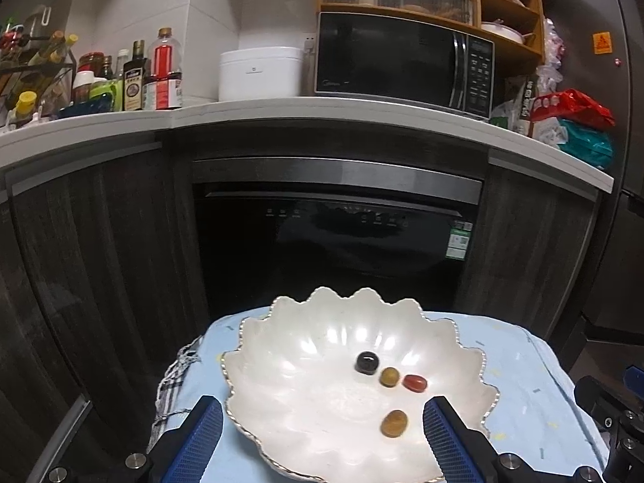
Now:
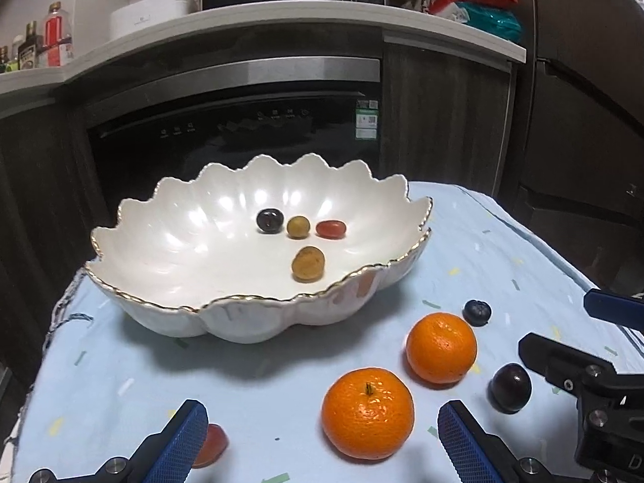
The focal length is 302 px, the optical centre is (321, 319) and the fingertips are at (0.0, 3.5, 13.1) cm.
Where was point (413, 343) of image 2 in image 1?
out of view
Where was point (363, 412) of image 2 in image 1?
out of view
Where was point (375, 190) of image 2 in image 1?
[457, 354]
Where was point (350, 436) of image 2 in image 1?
out of view
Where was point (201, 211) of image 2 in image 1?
[310, 340]
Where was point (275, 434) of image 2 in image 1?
out of view
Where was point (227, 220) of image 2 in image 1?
[331, 354]
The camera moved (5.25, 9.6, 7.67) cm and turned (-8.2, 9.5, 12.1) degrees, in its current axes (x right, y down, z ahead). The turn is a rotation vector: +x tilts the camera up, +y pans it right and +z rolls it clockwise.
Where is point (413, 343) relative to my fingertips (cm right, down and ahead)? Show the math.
Same point in image 1: out of view, so can't triangulate
Depth by eye ≈ 16.9 cm
Right of the camera ≈ 5.3 cm
Down from the camera ≈ 1.4 cm
Offset = (right, down, depth) - fingertips = (5.3, 1.4, 16.9) - (0.0, 3.5, 13.1) = (5.3, -2.1, 3.8) cm
Is that point where the fingertips would close? no
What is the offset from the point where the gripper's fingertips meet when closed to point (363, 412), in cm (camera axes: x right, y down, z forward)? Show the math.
Same point in image 1: out of view, so can't triangulate
Depth by eye ≈ 12.7 cm
Right of the camera ≈ 1.8 cm
Down from the camera ≈ 4.1 cm
Offset = (right, down, depth) - fingertips = (1.8, 4.1, 12.7) - (0.0, 3.5, 13.1) = (1.8, 0.6, -0.4) cm
Is that point where the fingertips would close? yes
